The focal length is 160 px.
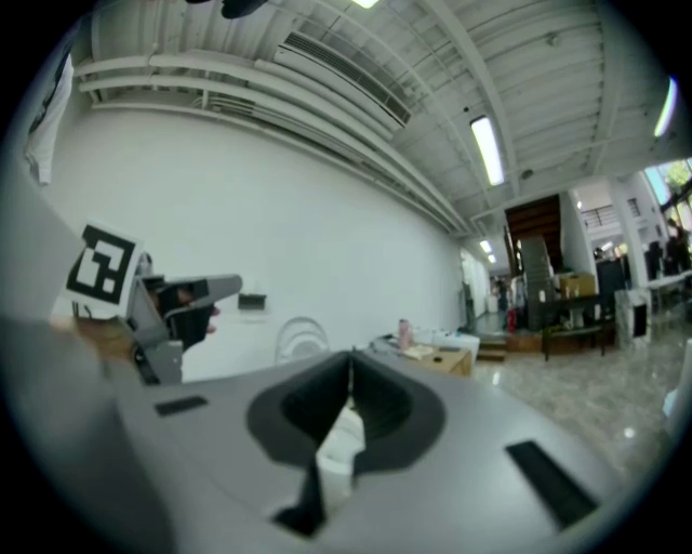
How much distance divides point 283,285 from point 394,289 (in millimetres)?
1241

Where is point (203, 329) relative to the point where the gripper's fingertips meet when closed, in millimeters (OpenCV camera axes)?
(-148, 8, 26)

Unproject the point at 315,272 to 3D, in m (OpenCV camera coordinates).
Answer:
(-0.277, 0.001, 1.279)

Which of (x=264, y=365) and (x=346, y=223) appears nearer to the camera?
(x=264, y=365)

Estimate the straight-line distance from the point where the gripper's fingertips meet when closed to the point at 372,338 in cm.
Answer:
155.6

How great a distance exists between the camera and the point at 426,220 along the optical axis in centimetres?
285.6

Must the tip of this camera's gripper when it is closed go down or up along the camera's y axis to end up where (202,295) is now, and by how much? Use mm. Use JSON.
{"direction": "up", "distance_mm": 30}

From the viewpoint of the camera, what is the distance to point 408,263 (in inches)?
84.16

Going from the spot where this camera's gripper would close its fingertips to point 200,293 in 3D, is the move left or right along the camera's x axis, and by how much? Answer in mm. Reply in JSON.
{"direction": "left", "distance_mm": 136}

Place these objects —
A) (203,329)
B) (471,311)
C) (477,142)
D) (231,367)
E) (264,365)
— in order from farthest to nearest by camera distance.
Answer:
(471,311)
(477,142)
(264,365)
(231,367)
(203,329)

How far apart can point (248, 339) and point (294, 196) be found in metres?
1.15

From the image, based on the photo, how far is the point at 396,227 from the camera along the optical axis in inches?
82.99

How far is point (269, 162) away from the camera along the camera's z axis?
116.0 cm

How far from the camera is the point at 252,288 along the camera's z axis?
90.7 centimetres

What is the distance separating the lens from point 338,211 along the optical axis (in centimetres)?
153.5

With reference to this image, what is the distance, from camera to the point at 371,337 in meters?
1.52

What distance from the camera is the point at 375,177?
1871 mm

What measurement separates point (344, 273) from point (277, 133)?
141.3 centimetres

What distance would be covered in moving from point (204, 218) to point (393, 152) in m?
1.79

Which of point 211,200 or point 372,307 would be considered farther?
point 372,307

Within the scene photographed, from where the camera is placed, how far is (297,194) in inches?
50.77

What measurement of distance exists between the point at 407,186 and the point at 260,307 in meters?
2.37

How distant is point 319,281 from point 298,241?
0.36 m

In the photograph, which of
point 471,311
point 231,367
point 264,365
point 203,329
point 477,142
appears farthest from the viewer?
point 471,311

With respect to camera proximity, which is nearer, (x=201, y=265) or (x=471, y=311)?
(x=201, y=265)

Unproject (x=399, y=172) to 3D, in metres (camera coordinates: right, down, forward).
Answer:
(0.604, -1.209, 1.750)

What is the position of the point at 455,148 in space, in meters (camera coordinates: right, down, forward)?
(1.392, -1.620, 1.601)
